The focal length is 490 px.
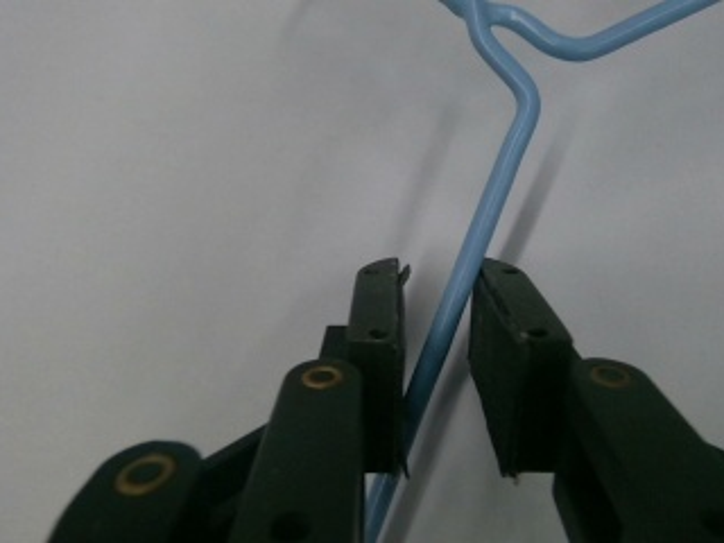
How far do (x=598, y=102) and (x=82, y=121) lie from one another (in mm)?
145

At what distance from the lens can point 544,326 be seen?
0.233 feet

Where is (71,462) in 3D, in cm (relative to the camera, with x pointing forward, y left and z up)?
(12.8, 7.4, -4.9)

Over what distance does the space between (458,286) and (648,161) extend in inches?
2.55

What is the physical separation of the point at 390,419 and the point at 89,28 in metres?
0.16

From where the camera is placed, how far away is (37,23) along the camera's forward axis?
0.531 feet

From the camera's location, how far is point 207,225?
13.4cm

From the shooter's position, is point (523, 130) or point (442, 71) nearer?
point (523, 130)

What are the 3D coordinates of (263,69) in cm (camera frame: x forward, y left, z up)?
(14.1, 2.8, 5.7)

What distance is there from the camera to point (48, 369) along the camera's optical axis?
5.30 inches

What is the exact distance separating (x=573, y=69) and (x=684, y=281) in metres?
0.06

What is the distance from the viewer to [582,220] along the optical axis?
113 mm

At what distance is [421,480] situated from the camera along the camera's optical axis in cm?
10.9

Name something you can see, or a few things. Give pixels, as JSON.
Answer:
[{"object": "blue wire", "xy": [516, 136]}]

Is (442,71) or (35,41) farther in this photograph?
(35,41)

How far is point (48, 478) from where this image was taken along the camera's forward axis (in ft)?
0.42

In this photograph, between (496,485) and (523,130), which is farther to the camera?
(496,485)

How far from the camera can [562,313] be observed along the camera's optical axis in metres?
0.11
